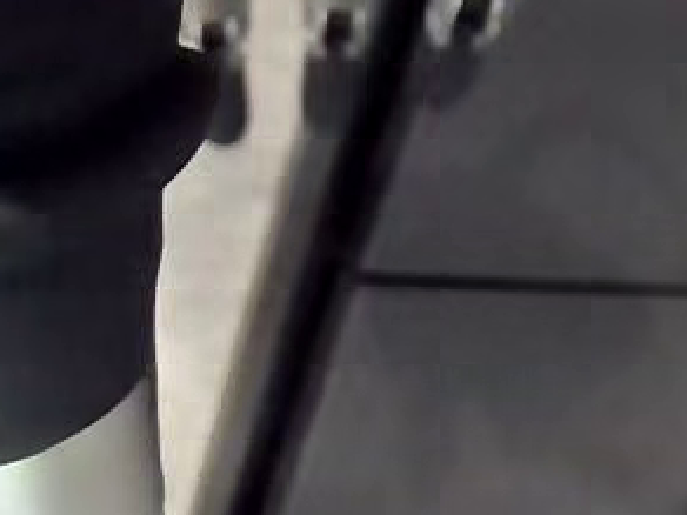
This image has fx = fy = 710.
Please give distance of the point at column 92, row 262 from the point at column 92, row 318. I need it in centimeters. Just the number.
0.7
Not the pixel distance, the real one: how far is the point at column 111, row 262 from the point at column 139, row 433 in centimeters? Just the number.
2.7
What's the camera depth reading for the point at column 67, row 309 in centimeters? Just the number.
6.9
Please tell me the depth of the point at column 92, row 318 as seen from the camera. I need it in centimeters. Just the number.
7.2
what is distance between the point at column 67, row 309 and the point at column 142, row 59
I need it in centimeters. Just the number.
2.6
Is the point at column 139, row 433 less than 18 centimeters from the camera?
Yes
